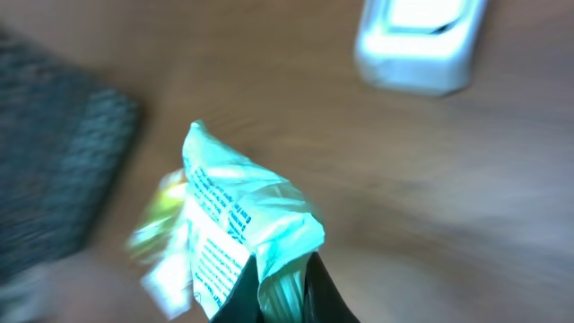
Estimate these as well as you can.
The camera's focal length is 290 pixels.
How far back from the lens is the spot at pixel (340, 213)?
Roughly 317 mm

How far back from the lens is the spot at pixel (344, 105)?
Roughly 347 mm

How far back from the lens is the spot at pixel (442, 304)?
Roughly 245 mm

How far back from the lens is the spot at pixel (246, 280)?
Roughly 72 mm

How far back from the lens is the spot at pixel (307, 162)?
Roughly 357 mm

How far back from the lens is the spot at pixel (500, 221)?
Roughly 237 mm

